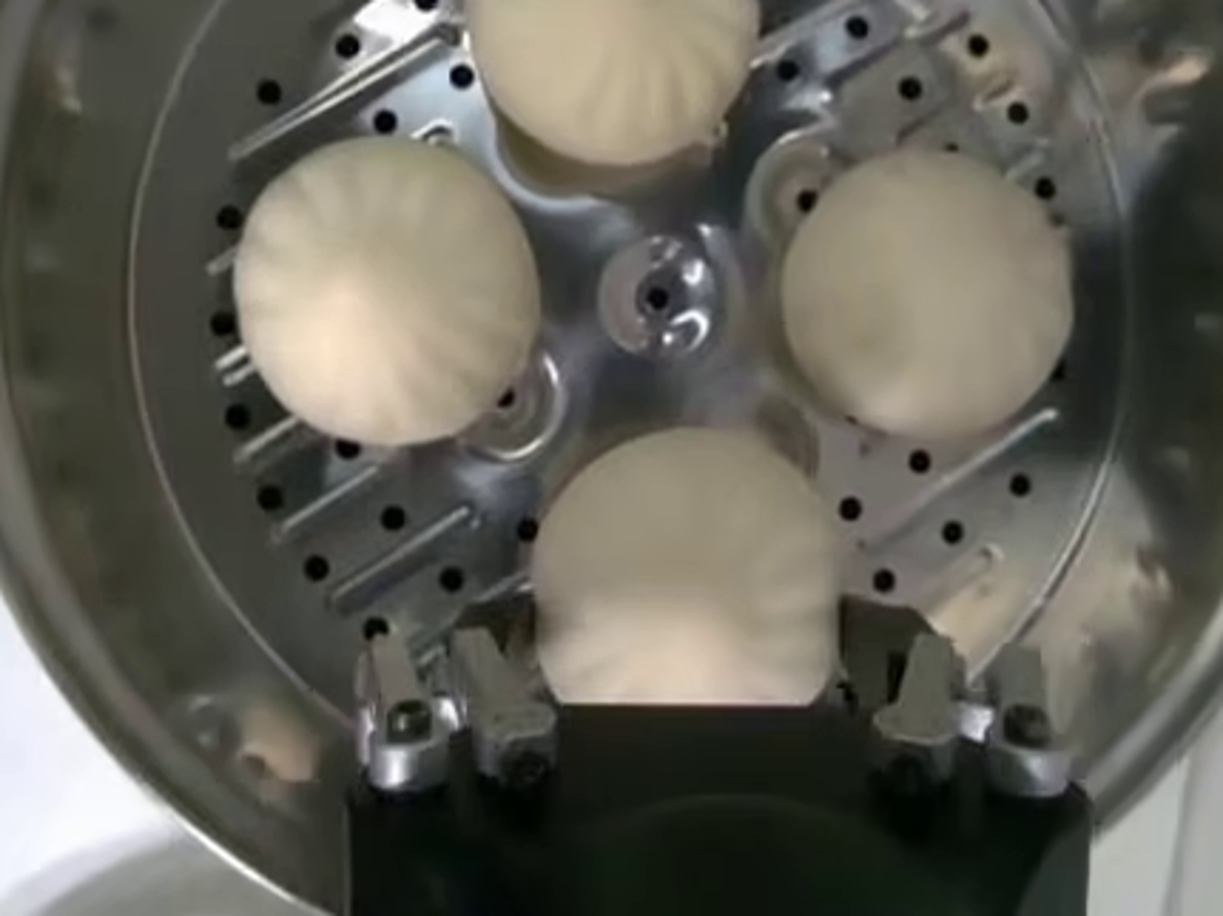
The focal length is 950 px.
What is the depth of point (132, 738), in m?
0.20
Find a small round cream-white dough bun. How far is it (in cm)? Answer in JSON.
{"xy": [388, 300], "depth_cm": 22.0}
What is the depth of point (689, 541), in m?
0.23
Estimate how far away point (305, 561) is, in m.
0.26
